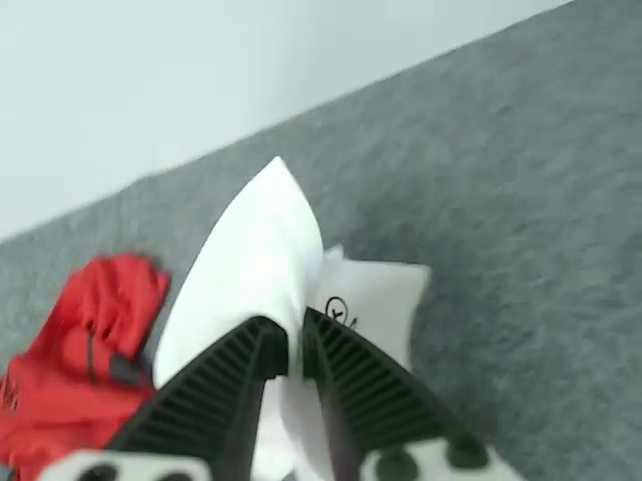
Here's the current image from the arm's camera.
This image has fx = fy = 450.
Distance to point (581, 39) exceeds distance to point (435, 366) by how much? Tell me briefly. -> About 98 mm further away.
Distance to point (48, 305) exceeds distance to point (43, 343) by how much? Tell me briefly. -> About 61 mm further away.
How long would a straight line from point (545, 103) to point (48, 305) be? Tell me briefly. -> Close to 487 mm.
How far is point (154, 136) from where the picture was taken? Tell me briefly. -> Looks like 440 mm.
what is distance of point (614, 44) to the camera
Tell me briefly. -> Somewhere near 413 mm.
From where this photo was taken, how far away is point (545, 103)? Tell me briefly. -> 402 mm from the camera.
